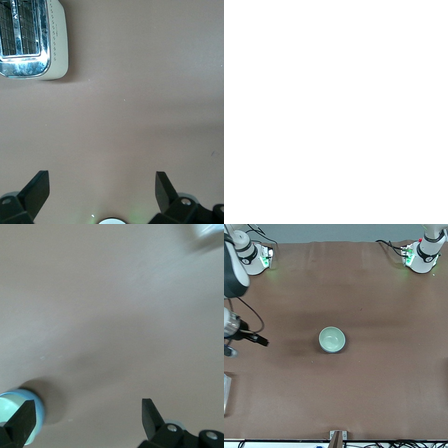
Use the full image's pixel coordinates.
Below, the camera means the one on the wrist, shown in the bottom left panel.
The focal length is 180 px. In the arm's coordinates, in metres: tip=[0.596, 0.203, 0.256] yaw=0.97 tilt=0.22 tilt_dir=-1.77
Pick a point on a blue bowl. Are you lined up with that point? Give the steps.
Blue bowl: pixel (40, 411)
Spot straight below the gripper: (117, 340)
Gap right in the picture ≈ -0.188 m
Gap up in the picture ≈ -0.180 m
Picture right, in the arm's axes = (cos(yaw), sin(yaw)) = (cos(0.97), sin(0.97)) = (0.565, 0.825)
Picture up, in the arm's axes = (-sin(yaw), cos(yaw)) = (-0.825, 0.565)
Move = gap right × picture right + gap up × picture up = -0.188 × (0.565, 0.825) + (-0.180) × (-0.825, 0.565) = (0.042, -0.257) m
Goal = tip + move = (0.596, 0.203) + (0.042, -0.257) = (0.638, -0.054) m
Distance to move = √(0.042² + (-0.257)²) = 0.260 m
Lined up (within 0.02 m)? 0.260 ≥ 0.02, so no
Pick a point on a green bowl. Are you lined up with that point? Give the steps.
Green bowl: pixel (3, 410)
Spot straight below the gripper: (117, 340)
Gap right in the picture ≈ -0.275 m
Gap up in the picture ≈ -0.169 m
Picture right, in the arm's axes = (cos(yaw), sin(yaw)) = (cos(0.97), sin(0.97)) = (0.565, 0.825)
Picture up, in the arm's axes = (-sin(yaw), cos(yaw)) = (-0.825, 0.565)
Move = gap right × picture right + gap up × picture up = -0.275 × (0.565, 0.825) + (-0.169) × (-0.825, 0.565) = (-0.016, -0.322) m
Goal = tip + move = (0.596, 0.203) + (-0.016, -0.322) = (0.580, -0.119) m
Distance to move = √((-0.016)² + (-0.322)²) = 0.322 m
Lined up (within 0.02 m)? 0.322 ≥ 0.02, so no
